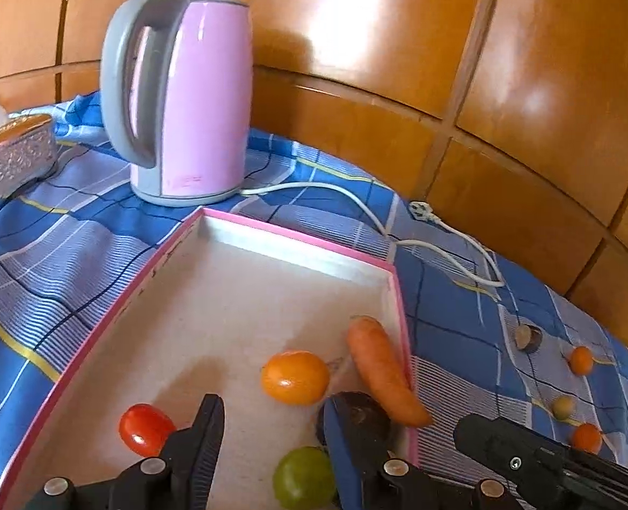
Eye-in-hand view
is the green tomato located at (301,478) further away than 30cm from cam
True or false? False
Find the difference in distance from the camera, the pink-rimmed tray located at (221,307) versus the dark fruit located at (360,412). Around 6.6cm
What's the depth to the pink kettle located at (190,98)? Around 28.4cm
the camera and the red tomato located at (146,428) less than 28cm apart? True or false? True
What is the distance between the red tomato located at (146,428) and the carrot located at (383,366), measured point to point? Around 13.7cm
